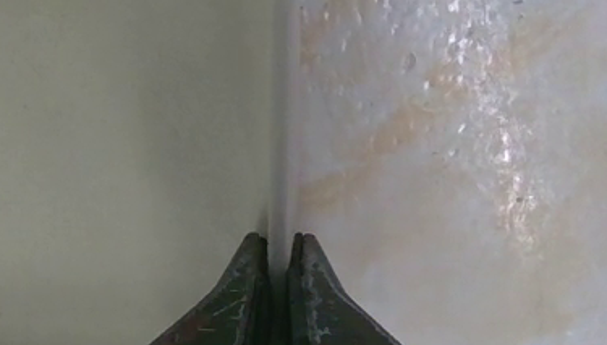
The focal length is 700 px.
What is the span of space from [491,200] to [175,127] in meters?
0.077

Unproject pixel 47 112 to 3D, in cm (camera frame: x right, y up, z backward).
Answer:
(-5.6, 1.3, -15.2)

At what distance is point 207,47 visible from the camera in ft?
0.479

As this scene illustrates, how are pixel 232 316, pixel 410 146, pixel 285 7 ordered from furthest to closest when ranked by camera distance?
1. pixel 410 146
2. pixel 285 7
3. pixel 232 316

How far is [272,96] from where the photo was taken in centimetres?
15.0

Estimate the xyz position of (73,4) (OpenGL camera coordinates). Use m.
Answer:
(-0.048, 0.035, -0.144)

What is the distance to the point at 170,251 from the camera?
0.537ft

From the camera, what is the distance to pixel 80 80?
149 mm

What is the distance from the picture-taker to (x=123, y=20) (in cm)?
14.5

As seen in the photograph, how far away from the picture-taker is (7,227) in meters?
0.162

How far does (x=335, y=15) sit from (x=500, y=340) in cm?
9.4

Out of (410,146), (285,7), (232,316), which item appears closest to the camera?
(232,316)

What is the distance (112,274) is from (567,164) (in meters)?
0.111

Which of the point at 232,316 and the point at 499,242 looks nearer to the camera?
the point at 232,316

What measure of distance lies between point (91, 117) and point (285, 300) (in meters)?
0.067

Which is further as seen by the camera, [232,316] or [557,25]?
[557,25]

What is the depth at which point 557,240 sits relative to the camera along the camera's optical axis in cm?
17.4

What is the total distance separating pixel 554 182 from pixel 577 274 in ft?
0.086

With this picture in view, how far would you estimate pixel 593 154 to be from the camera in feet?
0.547

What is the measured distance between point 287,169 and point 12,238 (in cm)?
6.6

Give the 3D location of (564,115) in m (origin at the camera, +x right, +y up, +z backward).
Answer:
(0.061, 0.013, -0.163)

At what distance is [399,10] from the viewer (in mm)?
155
